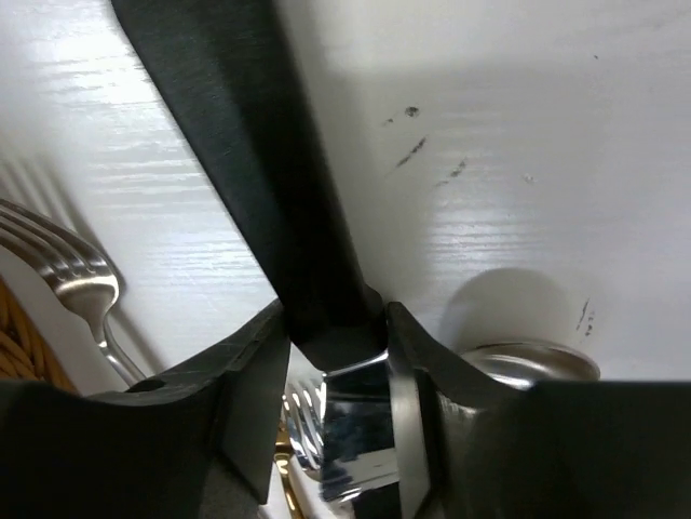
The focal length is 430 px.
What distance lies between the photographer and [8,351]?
0.495 feet

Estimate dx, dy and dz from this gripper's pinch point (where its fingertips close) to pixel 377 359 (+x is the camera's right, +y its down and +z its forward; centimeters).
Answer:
(1.4, 1.8, 0.2)

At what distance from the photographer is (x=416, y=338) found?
4.12 inches

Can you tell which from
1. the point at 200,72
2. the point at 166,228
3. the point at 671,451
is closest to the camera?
the point at 671,451

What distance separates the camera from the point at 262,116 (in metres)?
0.095

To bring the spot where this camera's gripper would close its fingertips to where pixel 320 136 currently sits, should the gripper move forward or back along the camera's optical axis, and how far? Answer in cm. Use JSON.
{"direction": "back", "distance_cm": 3.0}

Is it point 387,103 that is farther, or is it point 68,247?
point 68,247

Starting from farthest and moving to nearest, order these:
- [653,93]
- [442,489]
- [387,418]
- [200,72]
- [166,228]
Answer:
[387,418] > [166,228] > [653,93] > [200,72] > [442,489]

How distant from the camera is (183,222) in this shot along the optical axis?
0.445 feet

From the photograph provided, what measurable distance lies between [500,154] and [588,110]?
25 mm

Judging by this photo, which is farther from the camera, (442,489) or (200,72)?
(200,72)

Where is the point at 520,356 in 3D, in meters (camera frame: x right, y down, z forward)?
(0.055, 0.033, 0.140)

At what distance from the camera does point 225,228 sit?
0.136 metres

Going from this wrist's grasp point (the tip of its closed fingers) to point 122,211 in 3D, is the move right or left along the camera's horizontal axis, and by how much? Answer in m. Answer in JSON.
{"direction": "left", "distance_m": 0.068}

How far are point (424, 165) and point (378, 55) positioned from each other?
0.032m

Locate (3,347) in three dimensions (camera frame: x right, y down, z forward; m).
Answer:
(-0.125, 0.033, 0.149)

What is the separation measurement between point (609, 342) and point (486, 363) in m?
0.049

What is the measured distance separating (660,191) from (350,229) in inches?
3.66

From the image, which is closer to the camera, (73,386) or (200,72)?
(200,72)

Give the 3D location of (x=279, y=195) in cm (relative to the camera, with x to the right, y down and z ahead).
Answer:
(-1.9, -1.6, 10.8)

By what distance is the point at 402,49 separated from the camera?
10.7 cm

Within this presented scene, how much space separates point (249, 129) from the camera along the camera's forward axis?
0.097 metres

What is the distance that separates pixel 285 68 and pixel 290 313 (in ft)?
0.237

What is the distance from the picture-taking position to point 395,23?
104mm

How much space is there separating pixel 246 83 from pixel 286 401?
12.7 cm

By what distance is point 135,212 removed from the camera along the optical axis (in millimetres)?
134

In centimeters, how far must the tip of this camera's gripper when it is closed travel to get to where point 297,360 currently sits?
3.1
